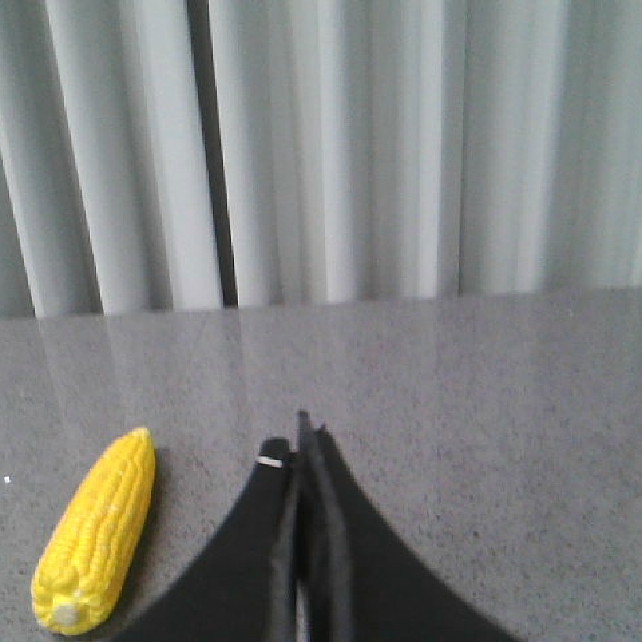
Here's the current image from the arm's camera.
From where the picture was taken, the corn is about 38.6 centimetres away.
The horizontal and vertical correction to target the corn is 11.5 centimetres to the left and 18.8 centimetres down.
